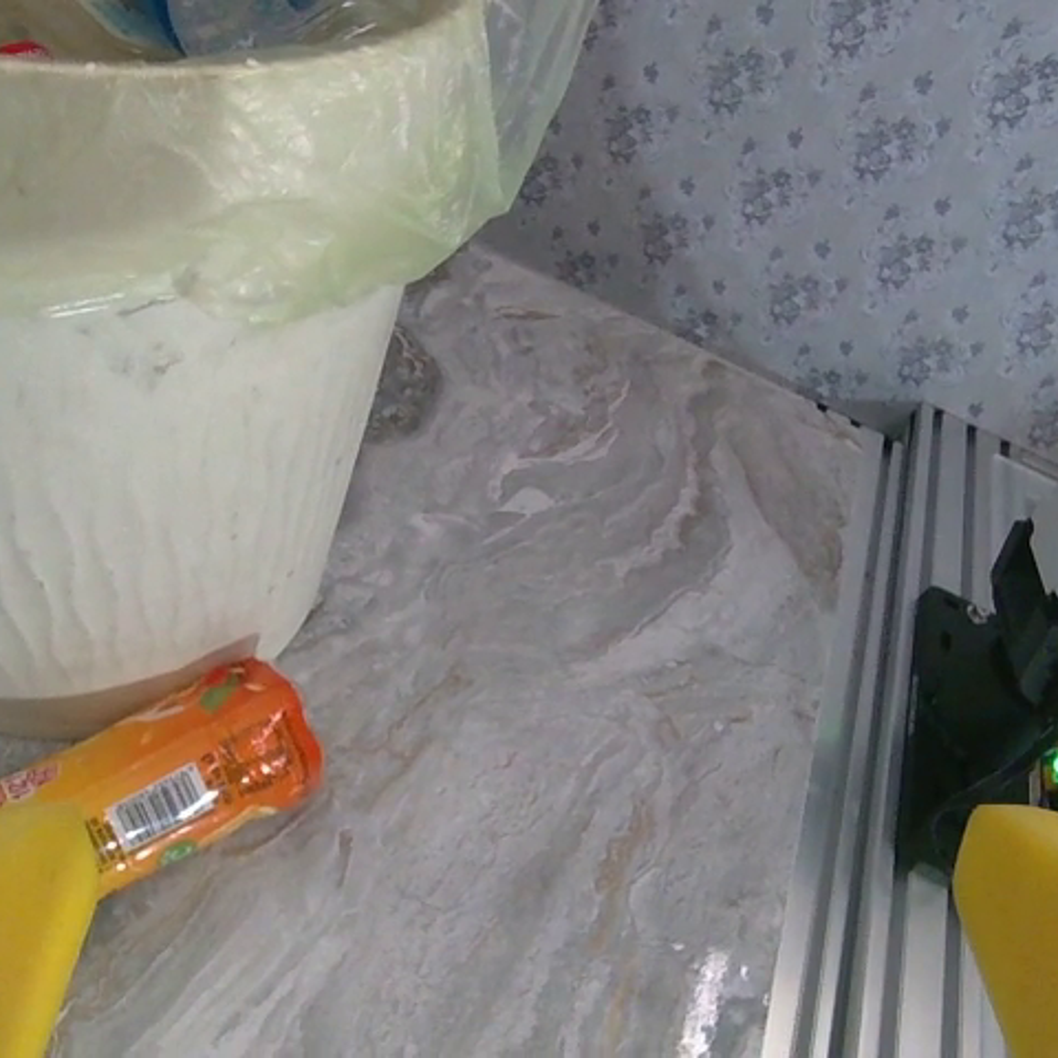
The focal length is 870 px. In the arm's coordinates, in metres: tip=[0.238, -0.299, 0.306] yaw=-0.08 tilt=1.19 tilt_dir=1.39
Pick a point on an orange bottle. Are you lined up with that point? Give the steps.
Orange bottle: pixel (162, 783)
Spot straight below the gripper: below the image
Offset right in the image ≈ -0.079 m
Offset up in the image ≈ 0.103 m
Image right, in the arm's axes = (cos(yaw), sin(yaw)) = (cos(-0.08), sin(-0.08)) = (0.997, -0.080)
Image up, in the arm's axes = (-sin(yaw), cos(yaw)) = (0.080, 0.997)
Move = offset right * image right + offset up * image up = -0.079 * (0.997, -0.080) + 0.103 * (0.080, 0.997) = (-0.071, 0.109) m
Goal = tip + move = (0.238, -0.299) + (-0.071, 0.109) = (0.167, -0.190) m
Distance to move = sqrt((-0.071)^2 + 0.109^2) = 0.130 m
Lined up (within 0.02 m)? 0.130 >= 0.02, so no
